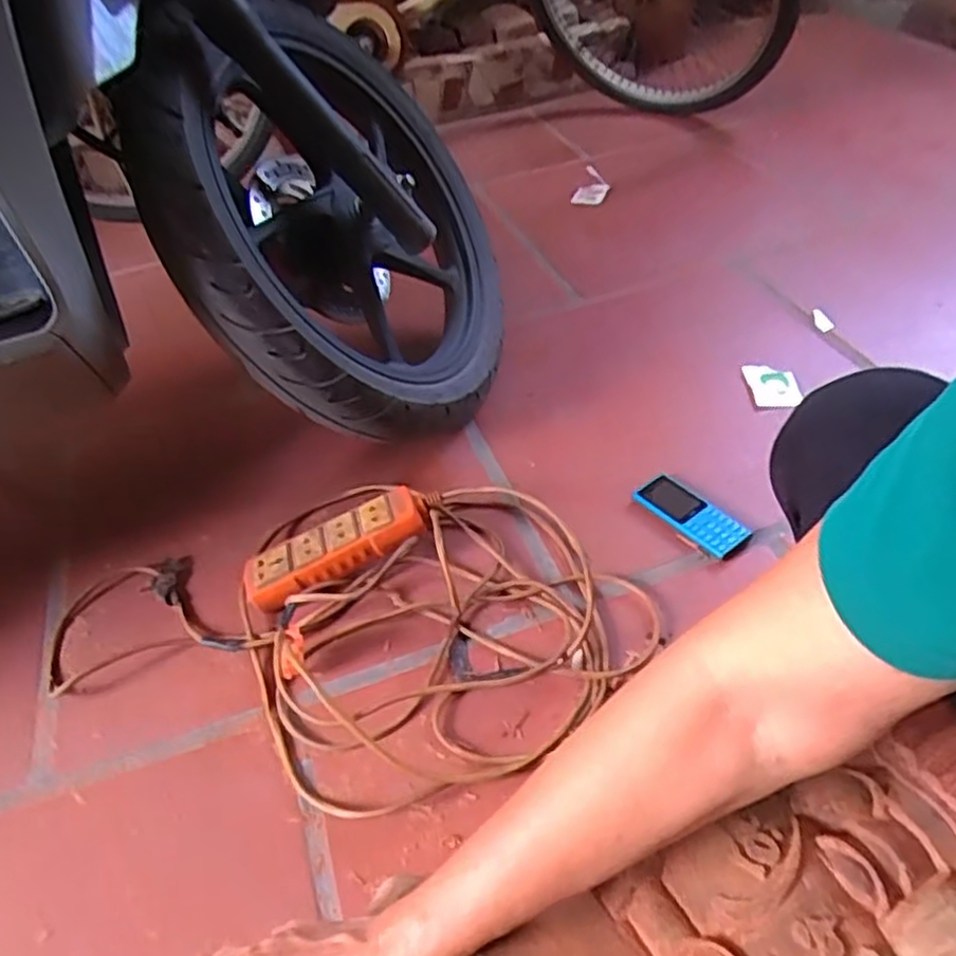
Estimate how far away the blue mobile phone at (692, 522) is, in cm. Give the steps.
Edges: (644, 484), (739, 548)
Physical span across the view ≈ 12.5 cm
Span in pixels = √((739 - 644)² + (548 - 484)²) = 115 px
Focal length ≈ 750 px
Distance from the camera = focal length × physical span / span in pixels = 750 × 12.5 / 115 = 81.5 cm
